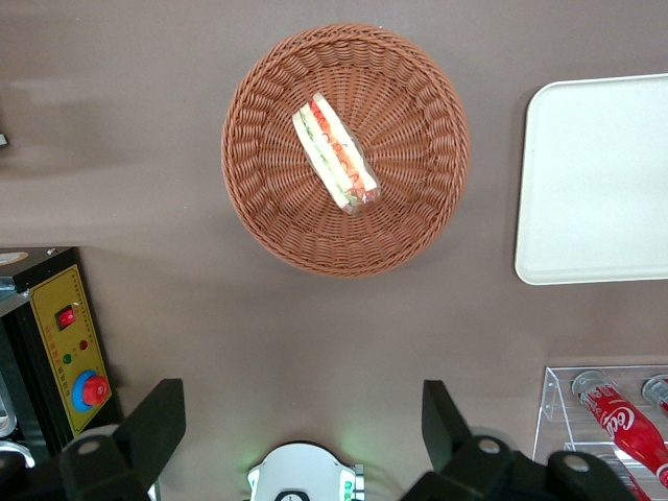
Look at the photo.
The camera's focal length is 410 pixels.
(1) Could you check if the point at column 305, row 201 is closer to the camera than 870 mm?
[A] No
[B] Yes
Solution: B
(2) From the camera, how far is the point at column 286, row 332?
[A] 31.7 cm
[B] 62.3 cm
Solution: B
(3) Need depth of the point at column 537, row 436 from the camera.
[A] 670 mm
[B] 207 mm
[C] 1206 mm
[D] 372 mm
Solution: A
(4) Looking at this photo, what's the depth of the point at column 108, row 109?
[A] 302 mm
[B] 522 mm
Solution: B
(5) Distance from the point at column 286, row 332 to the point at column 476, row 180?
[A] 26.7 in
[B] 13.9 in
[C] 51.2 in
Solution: B
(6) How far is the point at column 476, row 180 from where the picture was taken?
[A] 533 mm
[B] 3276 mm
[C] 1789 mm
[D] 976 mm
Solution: A
